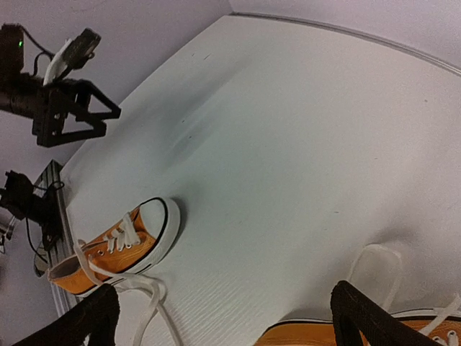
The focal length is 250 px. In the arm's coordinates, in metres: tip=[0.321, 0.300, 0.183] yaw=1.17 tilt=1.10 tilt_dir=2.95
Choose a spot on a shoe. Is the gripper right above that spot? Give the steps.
Shoe: pixel (137, 243)
Where the gripper would land: (295, 308)
Error right in the image ≈ -0.196 m
Error up in the image ≈ 0.090 m
Image right, in the arm's axes = (cos(yaw), sin(yaw)) = (cos(1.17), sin(1.17)) = (0.390, 0.921)
Image up, in the arm's axes = (-sin(yaw), cos(yaw)) = (-0.921, 0.390)
Move = error right · image right + error up · image up = -0.196 · (0.390, 0.921) + 0.090 · (-0.921, 0.390) = (-0.159, -0.145) m
New position = tip + move = (0.321, 0.300) + (-0.159, -0.145) = (0.162, 0.155) m
Length of the move = √((-0.159)² + (-0.145)²) = 0.215 m
Lined up (within 0.02 m)? 0.215 ≥ 0.02, so no
